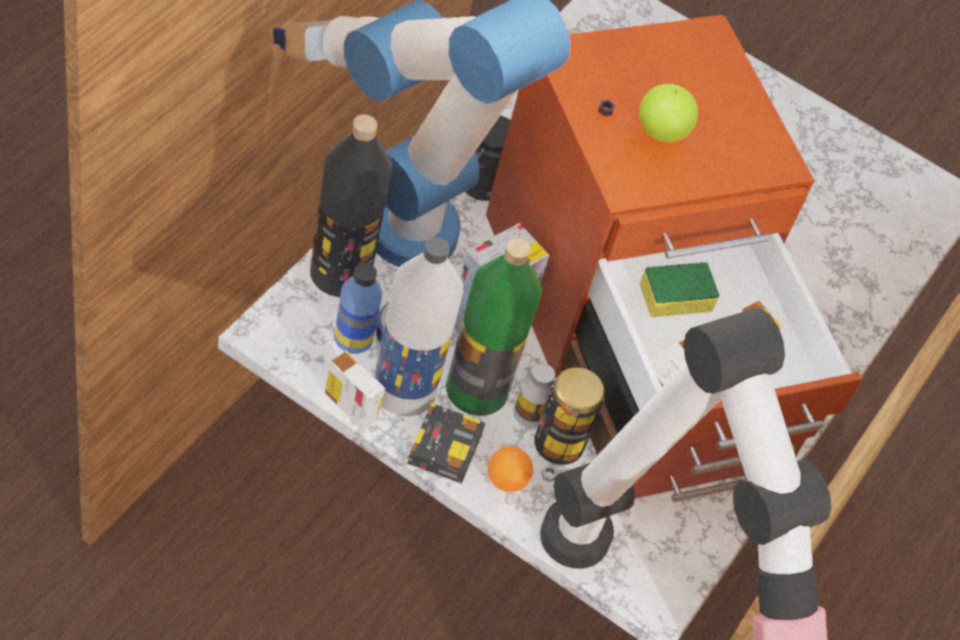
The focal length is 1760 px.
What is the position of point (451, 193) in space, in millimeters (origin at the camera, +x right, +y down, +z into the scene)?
(-39, -173, 2410)

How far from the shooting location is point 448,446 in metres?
2.303

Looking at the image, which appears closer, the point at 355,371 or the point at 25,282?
the point at 355,371

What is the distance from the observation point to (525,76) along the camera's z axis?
2110 mm

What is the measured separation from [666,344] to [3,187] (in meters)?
1.771

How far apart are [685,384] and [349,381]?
584 millimetres

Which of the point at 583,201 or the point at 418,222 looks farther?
the point at 418,222

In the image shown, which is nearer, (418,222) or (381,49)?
(381,49)

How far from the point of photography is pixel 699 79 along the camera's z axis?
230.8cm

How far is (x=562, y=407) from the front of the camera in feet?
7.382

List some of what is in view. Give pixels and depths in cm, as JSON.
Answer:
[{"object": "box", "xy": [446, 443], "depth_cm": 230.5}, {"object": "jar", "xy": [569, 416], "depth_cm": 224.8}]

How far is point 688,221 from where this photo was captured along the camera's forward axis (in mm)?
2194

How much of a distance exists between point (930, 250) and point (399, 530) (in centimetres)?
110.4

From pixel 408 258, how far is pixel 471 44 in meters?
0.456

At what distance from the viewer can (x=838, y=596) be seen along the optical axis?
328.7 centimetres

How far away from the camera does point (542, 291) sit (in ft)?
7.918

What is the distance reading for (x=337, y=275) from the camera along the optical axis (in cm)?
241.2

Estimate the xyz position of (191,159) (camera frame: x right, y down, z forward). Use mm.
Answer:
(-420, -234, 2562)
